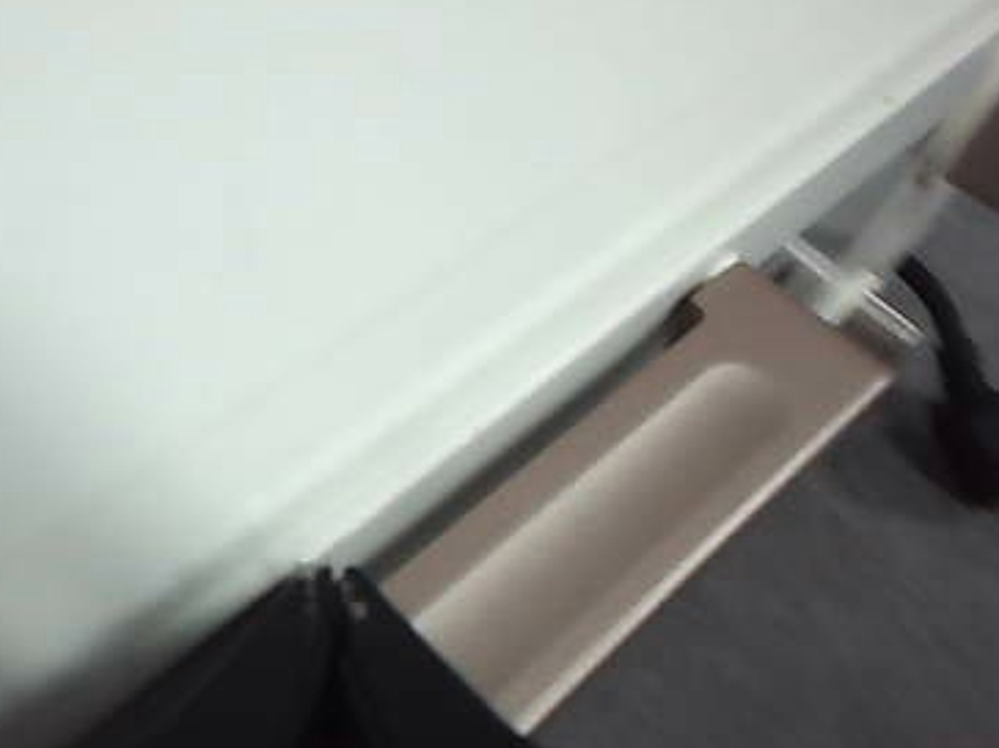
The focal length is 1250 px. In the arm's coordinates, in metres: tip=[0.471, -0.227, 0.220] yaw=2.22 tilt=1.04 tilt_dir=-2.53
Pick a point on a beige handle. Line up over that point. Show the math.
Beige handle: at (642, 515)
Going straight down, the gripper lands at: (339, 674)
Error right in the picture ≈ 0.038 m
Error up in the picture ≈ 0.027 m
Picture right, in the arm's axes = (cos(yaw), sin(yaw)) = (cos(2.22), sin(2.22)) = (-0.605, 0.797)
Picture up, in the arm's axes = (-sin(yaw), cos(yaw)) = (-0.797, -0.605)
Move = error right × picture right + error up × picture up = 0.038 × (-0.605, 0.797) + 0.027 × (-0.797, -0.605) = (-0.045, 0.014) m
Target = tip + move = (0.471, -0.227) + (-0.045, 0.014) = (0.426, -0.213) m
Distance to move = √((-0.045)² + 0.014²) = 0.047 m
Lined up before the move (within 0.02 m)? 0.047 ≥ 0.02, so no
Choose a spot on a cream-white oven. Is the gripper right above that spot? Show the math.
Cream-white oven: at (119, 116)
Going straight down, the gripper lands at: (339, 674)
Error right in the picture ≈ -0.029 m
Error up in the picture ≈ 0.077 m
Picture right, in the arm's axes = (cos(yaw), sin(yaw)) = (cos(2.22), sin(2.22)) = (-0.605, 0.797)
Picture up, in the arm's axes = (-sin(yaw), cos(yaw)) = (-0.797, -0.605)
Move = error right × picture right + error up × picture up = -0.029 × (-0.605, 0.797) + 0.077 × (-0.797, -0.605) = (-0.044, -0.070) m
Target = tip + move = (0.471, -0.227) + (-0.044, -0.070) = (0.427, -0.297) m
Distance to move = √((-0.044)² + (-0.070)²) = 0.083 m
Lined up (within 0.02 m)? 0.083 ≥ 0.02, so no
